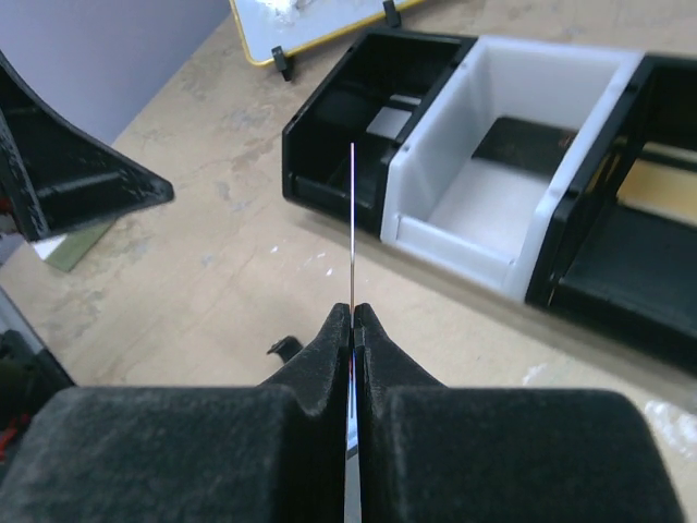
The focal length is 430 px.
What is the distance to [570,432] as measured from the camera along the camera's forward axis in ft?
0.105

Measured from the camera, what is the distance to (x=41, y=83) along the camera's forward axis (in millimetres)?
587

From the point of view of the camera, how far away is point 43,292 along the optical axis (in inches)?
21.23

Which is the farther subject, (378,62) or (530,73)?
(378,62)

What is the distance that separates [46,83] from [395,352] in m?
0.718

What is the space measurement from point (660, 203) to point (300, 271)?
294 mm

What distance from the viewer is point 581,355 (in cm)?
28.3

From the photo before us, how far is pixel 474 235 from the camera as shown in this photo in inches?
13.85

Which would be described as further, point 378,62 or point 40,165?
point 378,62

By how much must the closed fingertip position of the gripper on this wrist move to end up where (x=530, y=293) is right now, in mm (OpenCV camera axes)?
(115, 1, 127)

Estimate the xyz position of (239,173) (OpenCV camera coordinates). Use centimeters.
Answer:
(-13.7, -11.0, 50.2)

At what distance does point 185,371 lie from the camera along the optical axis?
1.304ft

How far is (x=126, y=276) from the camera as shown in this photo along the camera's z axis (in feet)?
1.616

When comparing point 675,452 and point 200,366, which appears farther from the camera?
point 200,366

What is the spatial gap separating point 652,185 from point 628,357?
133mm

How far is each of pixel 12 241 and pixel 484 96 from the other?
26.86 inches

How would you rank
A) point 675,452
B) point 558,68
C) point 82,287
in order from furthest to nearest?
point 82,287
point 558,68
point 675,452

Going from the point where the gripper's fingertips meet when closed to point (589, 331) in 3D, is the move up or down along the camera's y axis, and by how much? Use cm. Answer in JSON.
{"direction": "down", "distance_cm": 2.8}

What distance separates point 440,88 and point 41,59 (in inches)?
22.46

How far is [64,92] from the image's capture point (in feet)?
2.001

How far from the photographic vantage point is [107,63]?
637 millimetres

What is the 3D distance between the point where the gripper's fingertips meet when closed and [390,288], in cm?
21.2

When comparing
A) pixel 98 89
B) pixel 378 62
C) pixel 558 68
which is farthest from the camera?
pixel 98 89

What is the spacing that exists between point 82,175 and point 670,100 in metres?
0.377

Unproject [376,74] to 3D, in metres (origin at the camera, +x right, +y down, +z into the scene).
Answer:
(0.021, -0.195, 0.432)

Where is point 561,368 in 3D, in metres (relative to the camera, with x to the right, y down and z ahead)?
(0.137, 0.068, 0.283)

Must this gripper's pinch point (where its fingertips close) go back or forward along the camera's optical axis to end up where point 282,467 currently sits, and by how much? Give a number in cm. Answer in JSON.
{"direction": "back", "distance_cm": 11.5}
